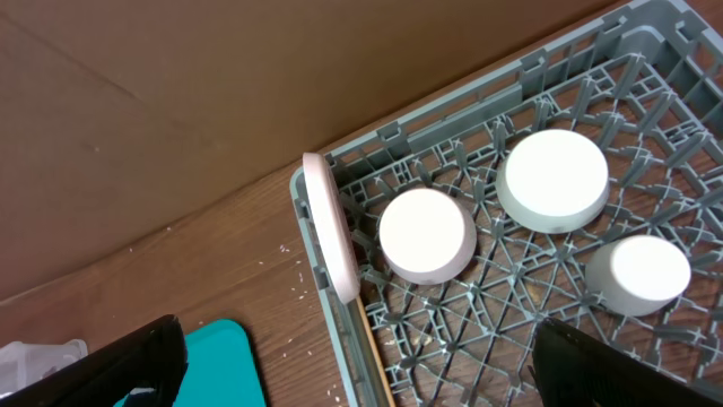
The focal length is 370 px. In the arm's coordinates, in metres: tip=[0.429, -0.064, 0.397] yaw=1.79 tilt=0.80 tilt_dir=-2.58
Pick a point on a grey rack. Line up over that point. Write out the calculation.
Grey rack: at (486, 329)
Going straight down, the gripper lands at: (463, 323)
Gap right in the image: about 0.026 m
Gap up in the image: about -0.007 m
Image right, in the arm's axes = (cos(yaw), sin(yaw)) = (cos(1.79), sin(1.79)) = (-0.217, 0.976)
Image up, in the arm's axes = (-sin(yaw), cos(yaw)) = (-0.976, -0.217)
Move = gap right * image right + gap up * image up = 0.026 * (-0.217, 0.976) + (-0.007) * (-0.976, -0.217) = (0.001, 0.027) m
Goal = tip + move = (0.429, -0.064) + (0.001, 0.027) = (0.430, -0.037) m
Distance to move = sqrt(0.001^2 + 0.027^2) = 0.027 m
Already lined up (within 0.02 m)? 0.027 >= 0.02, so no
